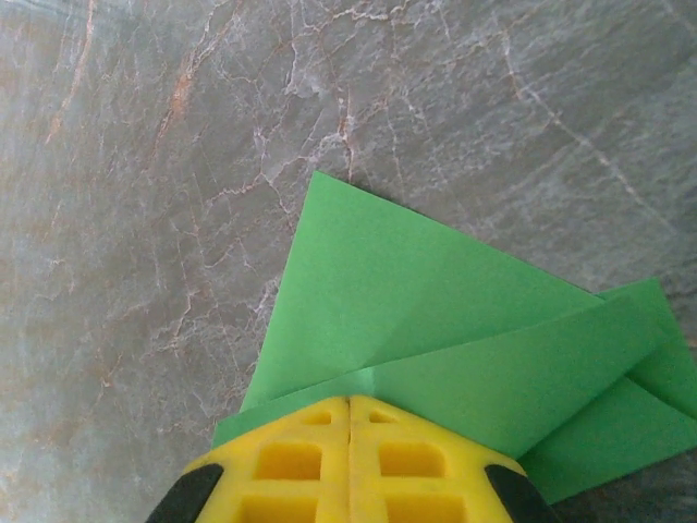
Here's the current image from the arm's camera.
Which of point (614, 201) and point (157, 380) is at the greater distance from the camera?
Point (157, 380).
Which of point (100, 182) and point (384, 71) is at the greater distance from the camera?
Point (100, 182).
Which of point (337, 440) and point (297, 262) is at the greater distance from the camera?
Point (297, 262).
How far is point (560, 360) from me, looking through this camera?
Approx. 0.065 m.
